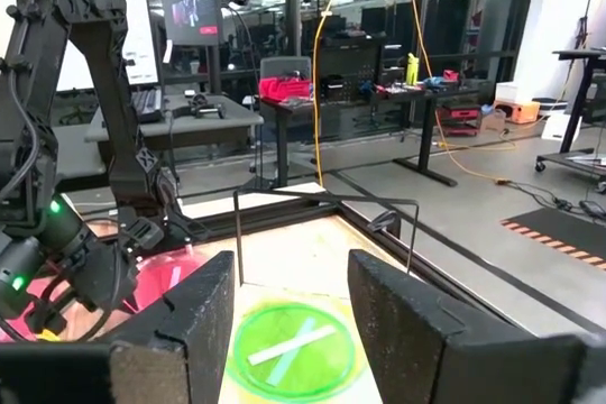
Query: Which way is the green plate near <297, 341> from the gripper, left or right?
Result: right
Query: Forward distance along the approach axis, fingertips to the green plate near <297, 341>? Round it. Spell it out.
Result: twenty-one centimetres
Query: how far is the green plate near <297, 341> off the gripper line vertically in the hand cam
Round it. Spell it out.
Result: down twenty-one centimetres
